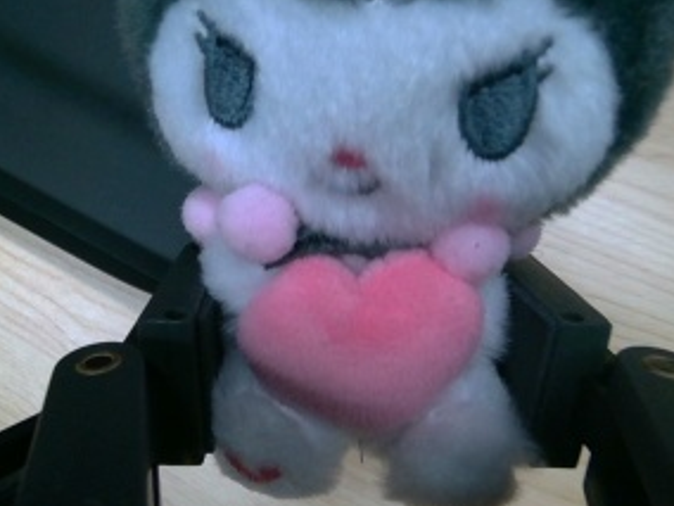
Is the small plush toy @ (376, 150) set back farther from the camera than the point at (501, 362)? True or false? false
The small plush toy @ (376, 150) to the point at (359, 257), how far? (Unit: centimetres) 1.7
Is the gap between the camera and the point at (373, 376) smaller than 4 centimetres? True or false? false
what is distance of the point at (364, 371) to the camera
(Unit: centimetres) 7.3
